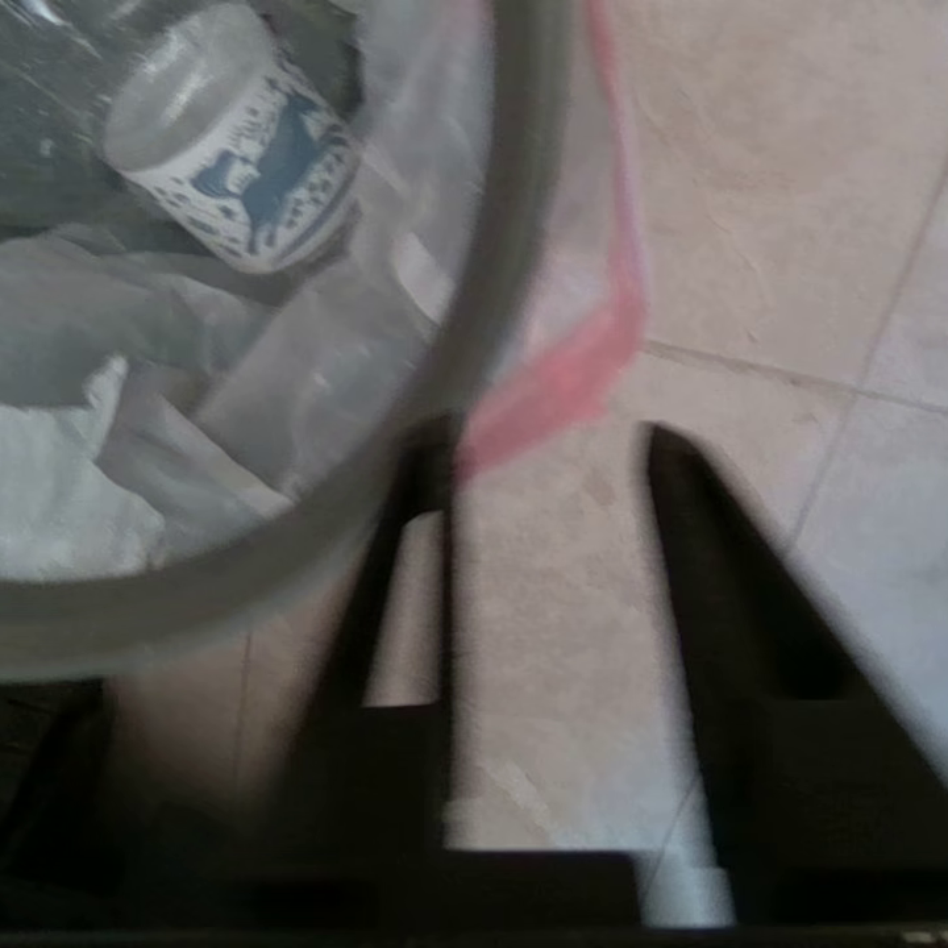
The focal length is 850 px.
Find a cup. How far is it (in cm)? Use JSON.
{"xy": [240, 137], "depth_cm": 24.6}
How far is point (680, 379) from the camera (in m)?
0.45
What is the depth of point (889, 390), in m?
0.44
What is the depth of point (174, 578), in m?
0.20
